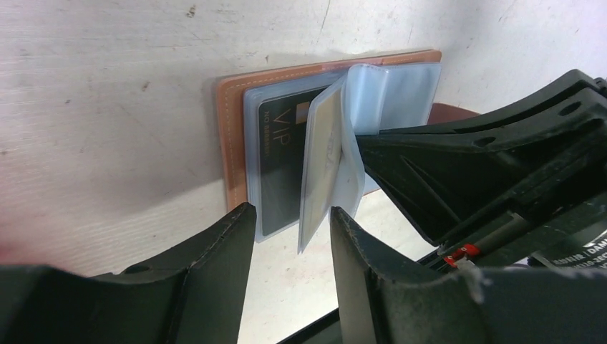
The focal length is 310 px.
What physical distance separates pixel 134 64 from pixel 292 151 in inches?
3.44

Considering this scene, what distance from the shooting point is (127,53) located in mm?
113

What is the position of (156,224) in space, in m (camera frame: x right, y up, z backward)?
(-0.074, -0.025, -0.157)

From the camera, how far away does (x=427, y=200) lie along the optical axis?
18.0 cm

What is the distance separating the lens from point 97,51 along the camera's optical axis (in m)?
0.108

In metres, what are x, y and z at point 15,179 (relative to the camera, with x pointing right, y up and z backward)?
(-0.106, -0.001, -0.113)

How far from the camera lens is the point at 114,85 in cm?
11.6

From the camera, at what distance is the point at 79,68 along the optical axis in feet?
0.351

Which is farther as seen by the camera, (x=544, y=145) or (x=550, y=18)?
(x=550, y=18)

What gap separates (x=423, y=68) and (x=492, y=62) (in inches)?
4.31

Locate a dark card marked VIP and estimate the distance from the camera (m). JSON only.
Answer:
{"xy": [275, 161], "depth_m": 0.172}

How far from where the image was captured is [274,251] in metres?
0.225

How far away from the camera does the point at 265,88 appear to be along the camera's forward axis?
0.149 meters

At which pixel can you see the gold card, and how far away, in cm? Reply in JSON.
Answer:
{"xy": [326, 132], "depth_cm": 16.6}

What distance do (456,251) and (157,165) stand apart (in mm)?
158

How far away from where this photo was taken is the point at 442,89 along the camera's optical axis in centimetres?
23.9

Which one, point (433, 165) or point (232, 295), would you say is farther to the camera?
point (433, 165)

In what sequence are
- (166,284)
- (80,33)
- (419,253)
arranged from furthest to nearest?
(419,253) → (80,33) → (166,284)

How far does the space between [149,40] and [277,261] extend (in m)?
0.169
